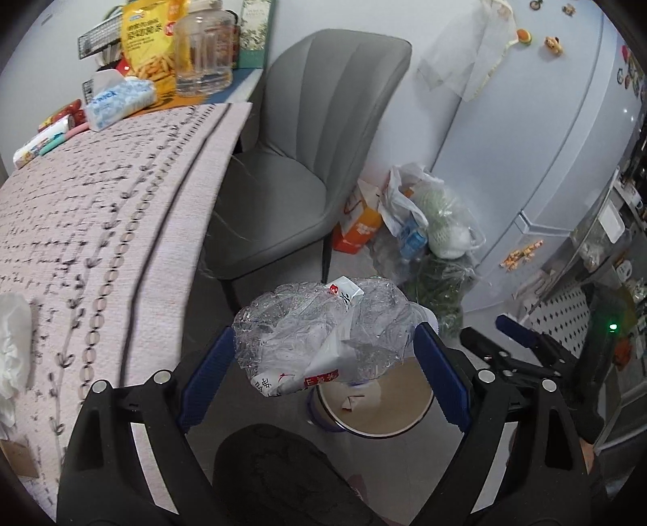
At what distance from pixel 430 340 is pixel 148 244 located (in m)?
0.184

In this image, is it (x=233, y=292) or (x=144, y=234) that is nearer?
(x=144, y=234)

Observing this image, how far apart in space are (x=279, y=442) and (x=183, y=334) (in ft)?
0.777

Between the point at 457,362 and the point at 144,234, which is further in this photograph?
the point at 144,234

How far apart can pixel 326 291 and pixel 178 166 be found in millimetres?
197

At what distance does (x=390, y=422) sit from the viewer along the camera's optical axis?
0.444 m

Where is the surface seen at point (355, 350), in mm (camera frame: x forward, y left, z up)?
(109, -15, -42)

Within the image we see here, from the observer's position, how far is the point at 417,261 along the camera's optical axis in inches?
33.24

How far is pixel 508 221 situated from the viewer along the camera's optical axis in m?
0.613

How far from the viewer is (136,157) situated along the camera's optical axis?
211mm

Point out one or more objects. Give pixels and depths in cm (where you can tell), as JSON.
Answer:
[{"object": "crushed clear plastic bottle", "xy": [320, 340]}, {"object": "white tissue wad", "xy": [12, 344]}, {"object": "round cream trash bin", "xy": [376, 409], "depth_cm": 56.9}, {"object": "fridge", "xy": [526, 121]}, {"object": "table", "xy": [81, 211]}]

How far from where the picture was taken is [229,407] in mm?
685

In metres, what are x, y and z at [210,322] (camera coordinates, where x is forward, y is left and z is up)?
(0.841, 0.419, -0.235)

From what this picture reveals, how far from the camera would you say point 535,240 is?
1.984ft

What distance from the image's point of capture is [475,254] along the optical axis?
30.24 inches

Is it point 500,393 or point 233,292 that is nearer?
point 500,393

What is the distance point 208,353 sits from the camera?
84mm

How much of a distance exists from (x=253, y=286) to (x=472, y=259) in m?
0.806
